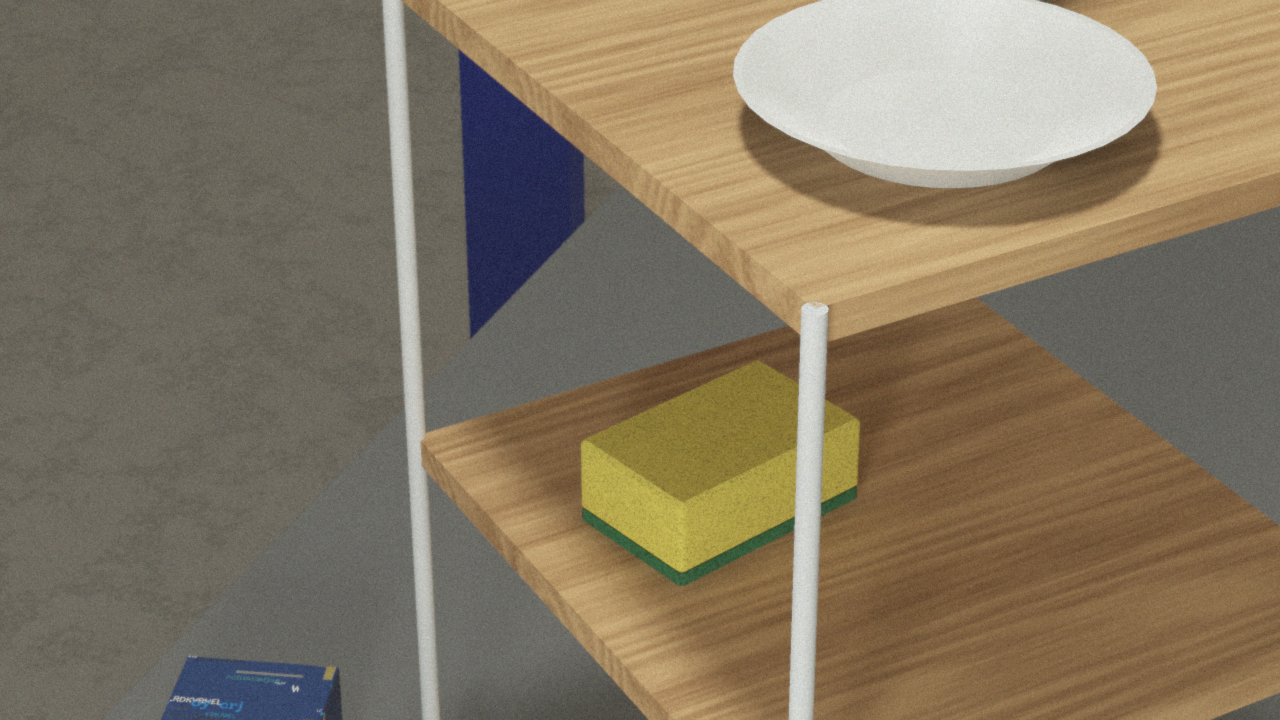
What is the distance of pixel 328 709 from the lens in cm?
133.3

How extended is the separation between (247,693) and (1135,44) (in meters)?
0.548

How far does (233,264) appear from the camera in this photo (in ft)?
12.286

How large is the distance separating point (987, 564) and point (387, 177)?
288.4 centimetres

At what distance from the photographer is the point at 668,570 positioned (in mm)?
1126

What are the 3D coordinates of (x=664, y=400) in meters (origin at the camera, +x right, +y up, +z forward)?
(0.011, -0.018, 1.245)

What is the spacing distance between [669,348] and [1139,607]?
2.171ft

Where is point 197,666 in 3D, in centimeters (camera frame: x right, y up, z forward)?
(-21.3, -14.8, 135.1)

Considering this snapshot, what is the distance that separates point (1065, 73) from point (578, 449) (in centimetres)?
31.5

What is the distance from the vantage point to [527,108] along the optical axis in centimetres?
291.5

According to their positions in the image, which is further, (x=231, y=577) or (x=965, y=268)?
(x=231, y=577)

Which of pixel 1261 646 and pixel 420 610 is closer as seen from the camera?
pixel 1261 646

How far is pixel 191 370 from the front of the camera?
11.528 feet

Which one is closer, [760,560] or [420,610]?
[760,560]

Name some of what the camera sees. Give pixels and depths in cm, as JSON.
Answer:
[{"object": "sponge", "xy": [711, 472], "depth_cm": 112.3}]

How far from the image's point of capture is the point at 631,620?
1.106 meters

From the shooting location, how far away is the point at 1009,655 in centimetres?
108.5

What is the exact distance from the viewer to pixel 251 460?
3.338 metres
